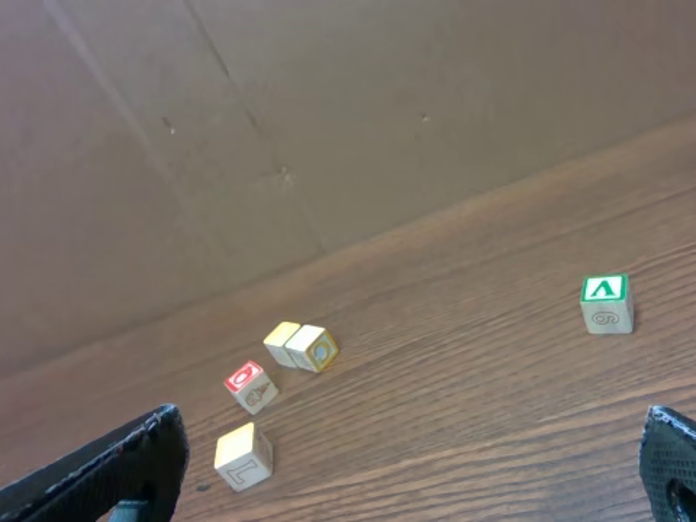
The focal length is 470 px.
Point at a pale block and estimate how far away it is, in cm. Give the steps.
Location: (245, 448)
Edge pixels: (230, 432), (256, 482)
Apparent size = sqrt((256 - 230)^2 + (482 - 432)^2) = 56 px
True size: about 4.2 cm
Distance = focal length * true size / apparent size = 470 * 4.2 / 56 = 35.2 cm
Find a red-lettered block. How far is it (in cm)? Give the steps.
Location: (248, 383)
Edge pixels: (238, 369), (265, 403)
Apparent size = sqrt((265 - 238)^2 + (403 - 369)^2) = 43 px
True size: about 3.9 cm
Distance = focal length * true size / apparent size = 470 * 3.9 / 43 = 42.6 cm
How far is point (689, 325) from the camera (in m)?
0.316
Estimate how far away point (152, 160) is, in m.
0.593
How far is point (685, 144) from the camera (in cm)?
52.4
